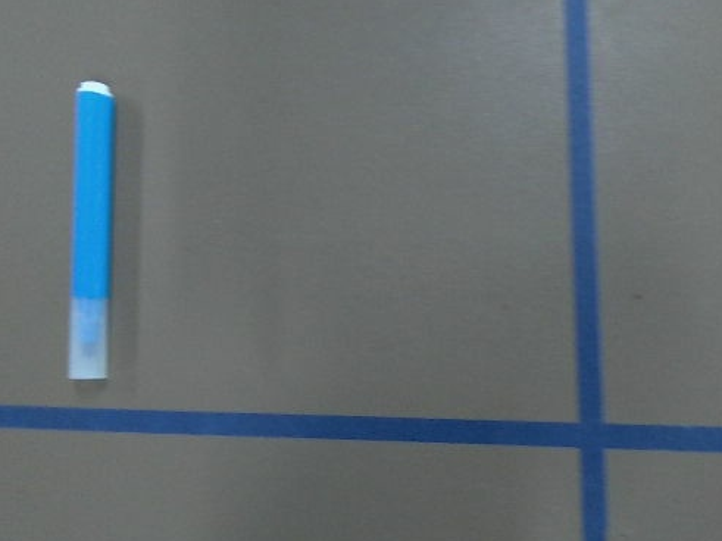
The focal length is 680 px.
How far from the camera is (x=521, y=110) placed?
0.961ft

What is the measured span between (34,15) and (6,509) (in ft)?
0.75

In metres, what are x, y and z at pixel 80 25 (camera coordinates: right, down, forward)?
(-0.133, -0.116, 0.330)

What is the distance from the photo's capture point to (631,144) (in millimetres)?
284

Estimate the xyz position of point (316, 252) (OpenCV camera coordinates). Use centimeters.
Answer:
(-1.9, -0.8, 29.9)

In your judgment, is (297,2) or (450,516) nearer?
(450,516)

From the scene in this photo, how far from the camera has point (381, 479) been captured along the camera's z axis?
28.4 centimetres

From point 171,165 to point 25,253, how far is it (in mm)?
79

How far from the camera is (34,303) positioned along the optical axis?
12.49 inches

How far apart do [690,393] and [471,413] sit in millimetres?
90

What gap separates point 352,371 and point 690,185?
16.3cm

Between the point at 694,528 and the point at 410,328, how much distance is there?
0.457ft

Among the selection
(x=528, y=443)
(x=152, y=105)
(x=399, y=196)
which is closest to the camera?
(x=528, y=443)

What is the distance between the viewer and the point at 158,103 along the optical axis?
0.32 m

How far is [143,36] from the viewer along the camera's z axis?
0.33 meters

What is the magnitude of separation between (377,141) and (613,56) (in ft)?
0.36

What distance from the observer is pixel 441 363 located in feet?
0.94

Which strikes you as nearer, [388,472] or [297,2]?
[388,472]

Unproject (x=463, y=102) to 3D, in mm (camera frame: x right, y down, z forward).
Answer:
(45, -74, 297)

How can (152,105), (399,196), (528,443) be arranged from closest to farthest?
1. (528,443)
2. (399,196)
3. (152,105)

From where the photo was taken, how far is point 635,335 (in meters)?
0.28

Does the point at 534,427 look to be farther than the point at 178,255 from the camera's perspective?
No

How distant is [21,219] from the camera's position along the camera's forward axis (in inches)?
12.73
